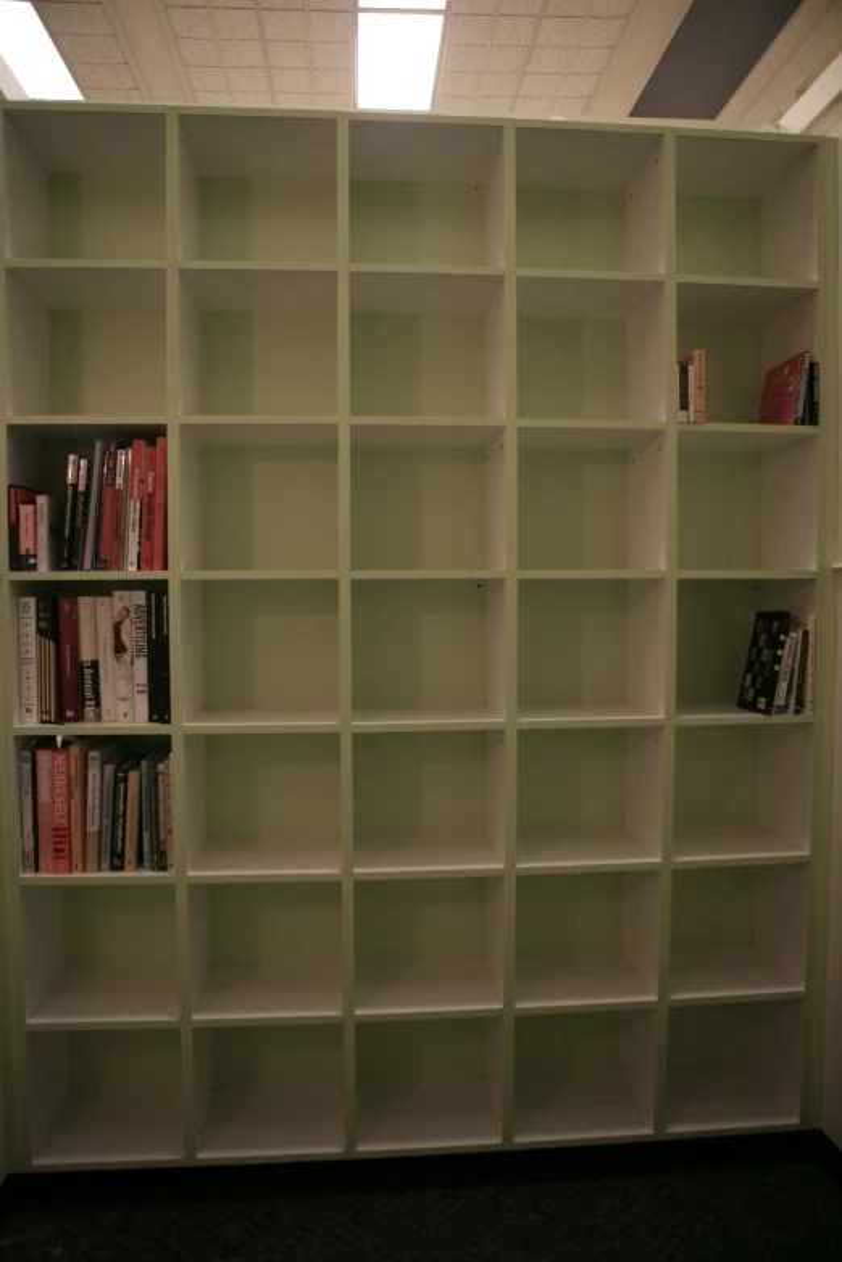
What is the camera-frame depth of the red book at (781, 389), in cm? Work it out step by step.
Opposite edges: (797, 353), (787, 425)
True size across the view ≈ 20.9 cm
Apparent size = √((797 - 787)² + (425 - 353)²) = 73 px
Focal length ≈ 710 px
Distance = focal length × true size / apparent size = 710 × 20.9 / 73 = 203.3 cm
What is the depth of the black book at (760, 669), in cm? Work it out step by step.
Opposite edges: (775, 610), (752, 712)
True size across the view ≈ 30.1 cm
Apparent size = √((775 - 752)² + (712 - 610)²) = 105 px
Distance = focal length × true size / apparent size = 710 × 30.1 / 105 = 203.5 cm
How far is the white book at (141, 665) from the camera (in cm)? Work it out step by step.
Opposite edges: (139, 590), (141, 724)
True size across the view ≈ 35.2 cm
Apparent size = √((141 - 139)² + (724 - 590)²) = 134 px
Distance = focal length × true size / apparent size = 710 × 35.2 / 134 = 186.5 cm
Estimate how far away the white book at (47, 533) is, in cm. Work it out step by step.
Opposite edges: (47, 494), (49, 571)
True size across the view ≈ 20.0 cm
Apparent size = √((49 - 47)² + (571 - 494)²) = 77 px
Distance = focal length × true size / apparent size = 710 × 20.0 / 77 = 184.4 cm
